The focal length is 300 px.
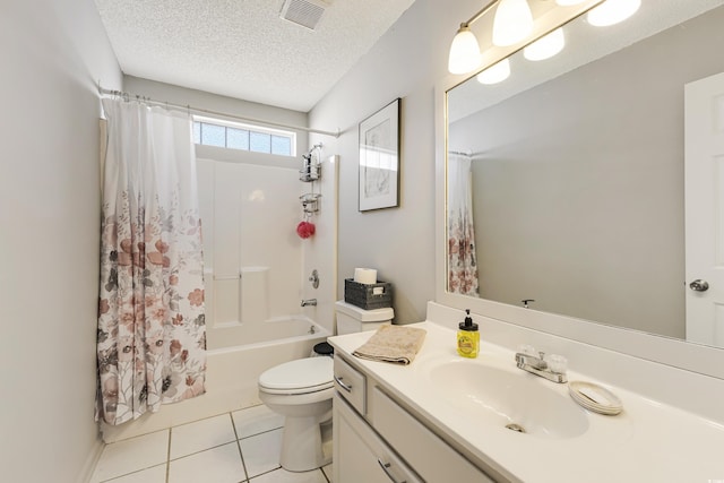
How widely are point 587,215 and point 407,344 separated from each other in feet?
2.32

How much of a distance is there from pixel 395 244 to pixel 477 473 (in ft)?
4.05

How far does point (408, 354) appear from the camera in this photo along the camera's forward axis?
988 mm

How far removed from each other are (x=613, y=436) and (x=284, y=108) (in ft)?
10.5

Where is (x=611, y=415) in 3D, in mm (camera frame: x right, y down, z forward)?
(557, 389, 665)

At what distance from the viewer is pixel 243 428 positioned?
6.08 ft

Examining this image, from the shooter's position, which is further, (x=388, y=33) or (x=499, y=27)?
(x=388, y=33)

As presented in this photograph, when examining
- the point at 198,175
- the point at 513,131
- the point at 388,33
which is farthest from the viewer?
the point at 198,175

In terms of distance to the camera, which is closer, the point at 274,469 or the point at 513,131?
the point at 513,131

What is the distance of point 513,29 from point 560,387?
115 cm

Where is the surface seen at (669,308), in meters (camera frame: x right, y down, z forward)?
(0.77, 0.17, 0.75)

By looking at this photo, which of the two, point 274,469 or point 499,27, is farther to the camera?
point 274,469

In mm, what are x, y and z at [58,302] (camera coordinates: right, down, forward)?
(-1179, 237, 1156)

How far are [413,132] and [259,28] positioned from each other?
1.16 metres

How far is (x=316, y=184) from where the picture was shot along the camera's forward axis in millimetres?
2742

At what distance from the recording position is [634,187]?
80 centimetres

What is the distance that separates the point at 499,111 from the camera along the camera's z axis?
119 centimetres

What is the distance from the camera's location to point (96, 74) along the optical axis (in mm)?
1645

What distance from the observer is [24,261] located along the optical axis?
3.03 feet

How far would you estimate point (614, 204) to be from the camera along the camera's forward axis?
84 cm

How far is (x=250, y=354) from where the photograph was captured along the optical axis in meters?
2.07

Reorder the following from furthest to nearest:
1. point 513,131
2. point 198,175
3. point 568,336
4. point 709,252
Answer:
point 198,175 > point 513,131 > point 568,336 > point 709,252

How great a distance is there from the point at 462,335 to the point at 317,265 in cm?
182
